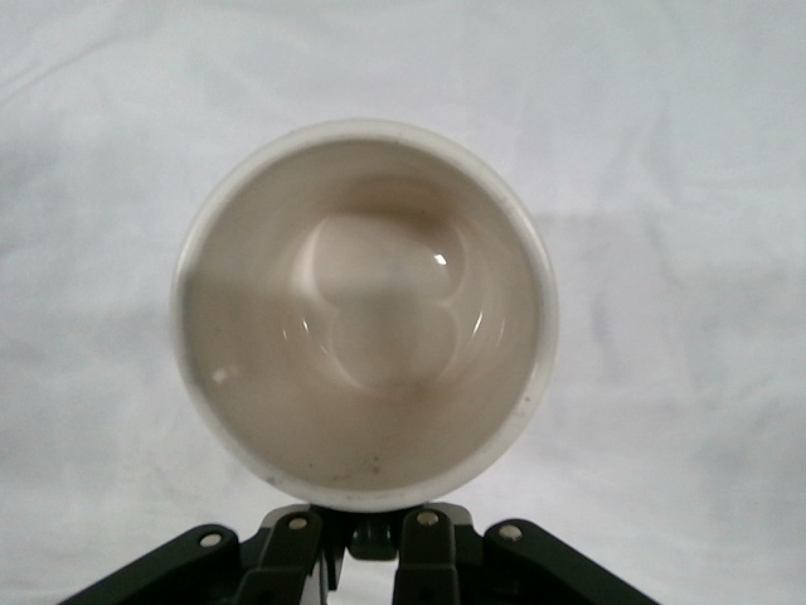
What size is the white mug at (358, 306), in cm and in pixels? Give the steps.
Actual span: about 10.3 cm
Opposite edges: (228, 176), (503, 451)
Span in the image = sqrt((503 - 228)^2 + (451 - 176)^2) = 389 px
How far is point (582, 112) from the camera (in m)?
0.246
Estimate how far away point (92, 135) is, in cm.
28.0
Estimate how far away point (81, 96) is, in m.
0.278
